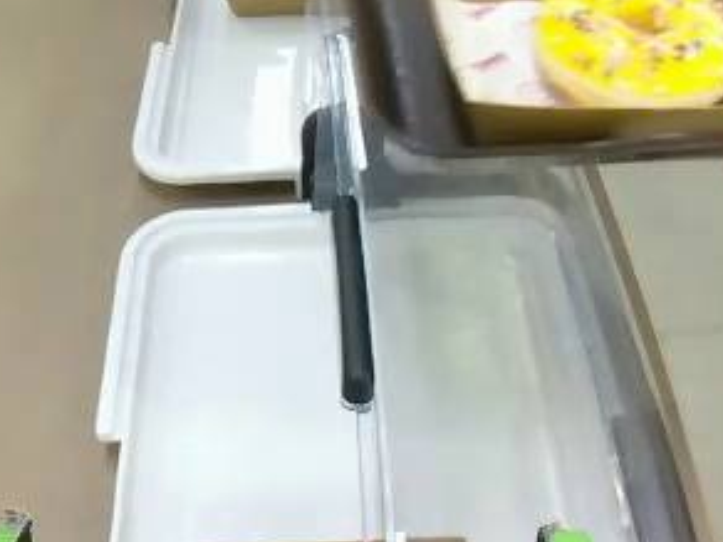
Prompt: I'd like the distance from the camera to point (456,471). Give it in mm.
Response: 488 millimeters from the camera.

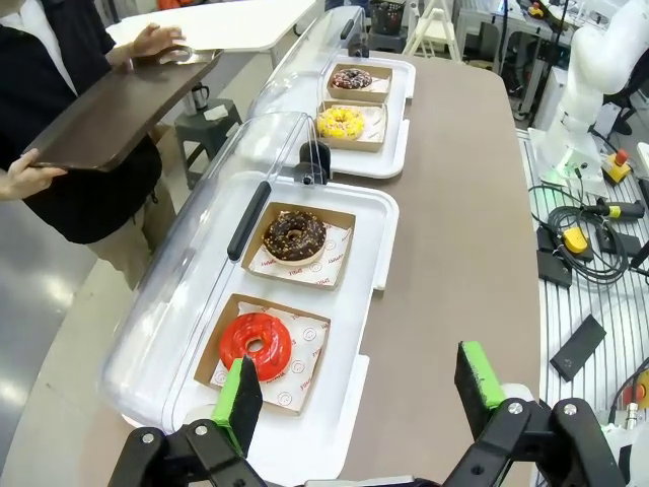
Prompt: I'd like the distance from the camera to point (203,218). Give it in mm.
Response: 398 millimeters from the camera.

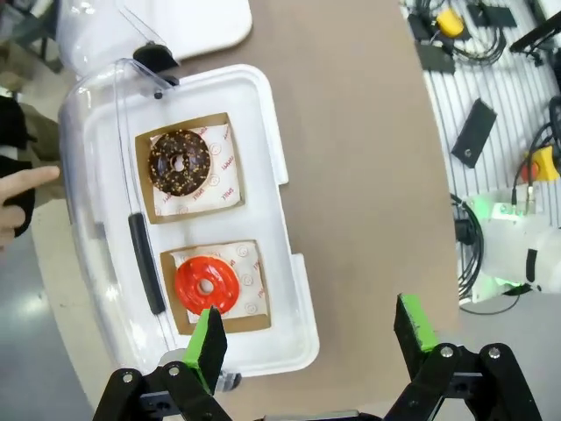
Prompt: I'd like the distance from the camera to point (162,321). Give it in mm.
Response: 459 millimeters from the camera.

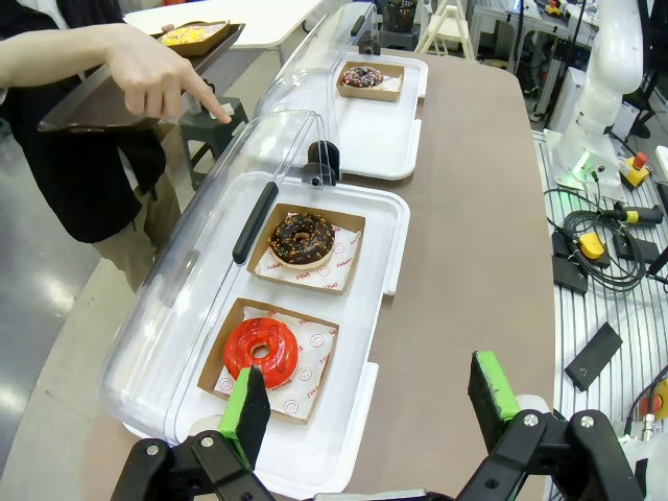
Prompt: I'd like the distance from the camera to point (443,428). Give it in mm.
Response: 413 millimeters from the camera.

